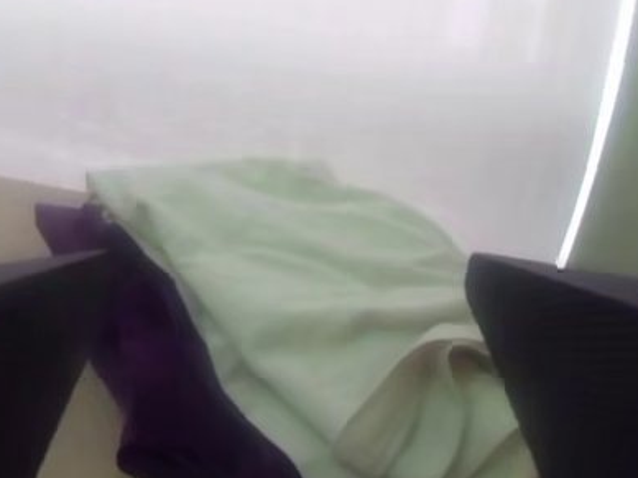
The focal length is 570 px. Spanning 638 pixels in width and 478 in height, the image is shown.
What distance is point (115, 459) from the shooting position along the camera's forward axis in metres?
0.243

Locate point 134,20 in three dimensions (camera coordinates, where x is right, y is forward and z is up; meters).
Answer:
(-0.212, 0.584, 0.244)

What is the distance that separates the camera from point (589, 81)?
0.715m

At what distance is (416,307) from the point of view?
23.8cm

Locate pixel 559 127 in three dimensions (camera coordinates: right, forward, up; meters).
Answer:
(0.340, 0.733, 0.145)

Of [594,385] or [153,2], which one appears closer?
[594,385]

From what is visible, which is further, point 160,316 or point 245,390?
point 160,316

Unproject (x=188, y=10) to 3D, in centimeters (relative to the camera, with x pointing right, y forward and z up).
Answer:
(-14.9, 59.1, 25.6)

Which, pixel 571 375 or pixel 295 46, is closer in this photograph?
pixel 571 375

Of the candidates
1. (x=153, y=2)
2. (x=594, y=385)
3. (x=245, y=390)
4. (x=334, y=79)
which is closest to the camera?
(x=594, y=385)

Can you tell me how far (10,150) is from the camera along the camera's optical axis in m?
0.614

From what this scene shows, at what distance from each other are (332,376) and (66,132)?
1.771 feet

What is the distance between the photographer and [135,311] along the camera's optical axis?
0.289 meters

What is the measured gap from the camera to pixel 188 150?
2.144 feet

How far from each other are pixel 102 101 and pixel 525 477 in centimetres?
59.5

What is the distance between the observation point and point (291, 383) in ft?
0.681

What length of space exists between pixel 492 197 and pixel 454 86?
16.9 cm

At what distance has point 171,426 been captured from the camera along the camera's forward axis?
230 millimetres

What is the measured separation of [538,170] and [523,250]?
123 mm

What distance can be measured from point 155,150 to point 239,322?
468mm

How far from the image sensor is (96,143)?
0.630m

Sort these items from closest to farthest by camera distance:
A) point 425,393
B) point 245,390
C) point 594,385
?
point 594,385 < point 425,393 < point 245,390

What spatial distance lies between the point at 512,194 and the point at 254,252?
56.8 cm
